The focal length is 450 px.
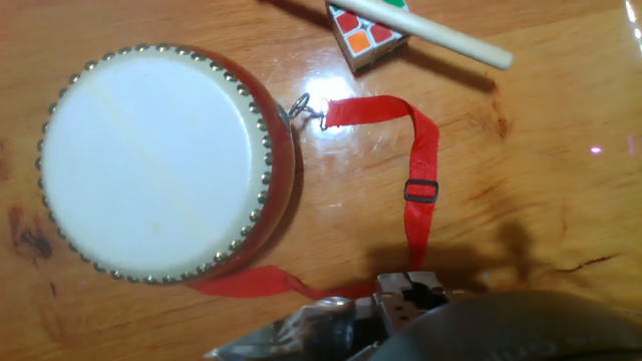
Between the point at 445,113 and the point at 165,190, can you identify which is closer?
the point at 165,190

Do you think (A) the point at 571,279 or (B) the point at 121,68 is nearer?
(B) the point at 121,68

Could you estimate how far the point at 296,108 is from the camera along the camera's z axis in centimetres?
40.2

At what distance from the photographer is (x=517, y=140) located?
40.1 cm

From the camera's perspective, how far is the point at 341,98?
1.325 feet

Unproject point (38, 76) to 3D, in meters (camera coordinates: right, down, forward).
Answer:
(-0.259, -0.096, 0.409)

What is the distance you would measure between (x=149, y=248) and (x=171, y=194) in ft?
0.123

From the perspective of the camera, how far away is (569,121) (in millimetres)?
400

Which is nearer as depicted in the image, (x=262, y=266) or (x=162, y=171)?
(x=162, y=171)

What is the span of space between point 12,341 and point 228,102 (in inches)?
12.57

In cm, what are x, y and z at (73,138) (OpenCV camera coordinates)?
(-16.3, -2.9, 29.3)

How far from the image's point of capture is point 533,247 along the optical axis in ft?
1.323

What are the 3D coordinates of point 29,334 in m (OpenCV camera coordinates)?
(-0.271, 0.137, 0.412)

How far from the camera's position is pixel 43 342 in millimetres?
412

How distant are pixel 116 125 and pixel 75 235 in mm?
76

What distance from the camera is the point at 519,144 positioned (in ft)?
1.316

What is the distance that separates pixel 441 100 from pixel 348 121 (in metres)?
0.084

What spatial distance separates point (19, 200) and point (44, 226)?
33 mm

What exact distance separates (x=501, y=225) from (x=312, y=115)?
19.3 centimetres

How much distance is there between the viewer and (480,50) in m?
0.331

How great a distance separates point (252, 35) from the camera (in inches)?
15.95
